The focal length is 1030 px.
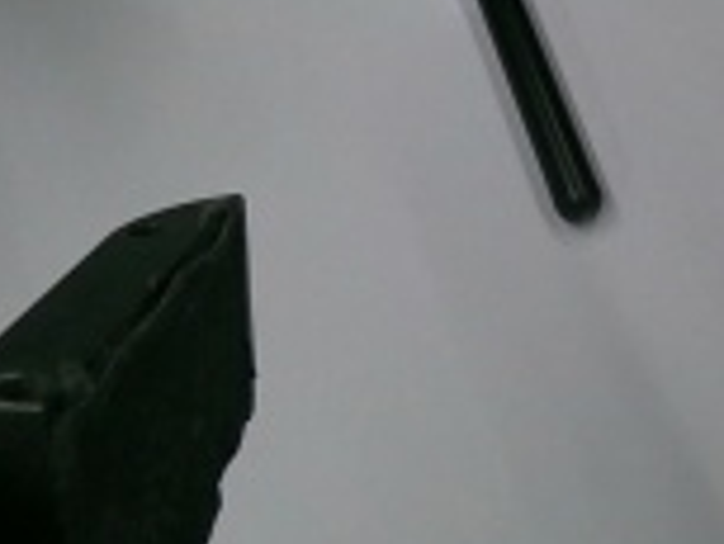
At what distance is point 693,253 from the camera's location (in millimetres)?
231

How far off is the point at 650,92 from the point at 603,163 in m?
0.025

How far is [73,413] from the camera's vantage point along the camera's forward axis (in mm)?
68

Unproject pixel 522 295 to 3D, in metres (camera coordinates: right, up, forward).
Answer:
(0.037, -0.005, 0.234)

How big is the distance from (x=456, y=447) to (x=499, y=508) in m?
0.016

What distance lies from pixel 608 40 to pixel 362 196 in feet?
0.254

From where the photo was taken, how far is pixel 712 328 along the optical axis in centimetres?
22.2

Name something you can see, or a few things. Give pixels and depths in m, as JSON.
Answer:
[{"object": "brush", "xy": [513, 40], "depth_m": 0.255}]

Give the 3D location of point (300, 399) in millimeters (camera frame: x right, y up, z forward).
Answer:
(-12, -28, 233)

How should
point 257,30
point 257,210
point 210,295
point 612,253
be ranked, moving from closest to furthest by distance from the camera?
point 210,295
point 612,253
point 257,210
point 257,30

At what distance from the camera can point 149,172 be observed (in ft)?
0.876

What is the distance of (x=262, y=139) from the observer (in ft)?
0.872

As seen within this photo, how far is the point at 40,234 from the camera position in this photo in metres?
0.264

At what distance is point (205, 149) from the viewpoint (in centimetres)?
26.7

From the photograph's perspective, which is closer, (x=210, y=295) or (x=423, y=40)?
(x=210, y=295)

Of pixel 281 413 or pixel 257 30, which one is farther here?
pixel 257 30

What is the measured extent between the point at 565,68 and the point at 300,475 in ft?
0.394

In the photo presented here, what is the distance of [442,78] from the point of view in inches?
10.44
